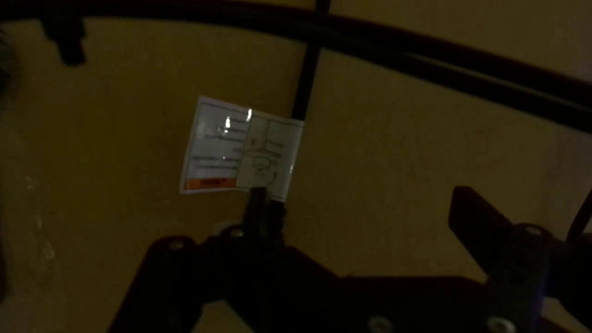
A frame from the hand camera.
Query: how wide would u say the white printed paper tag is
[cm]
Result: 5.8 centimeters.
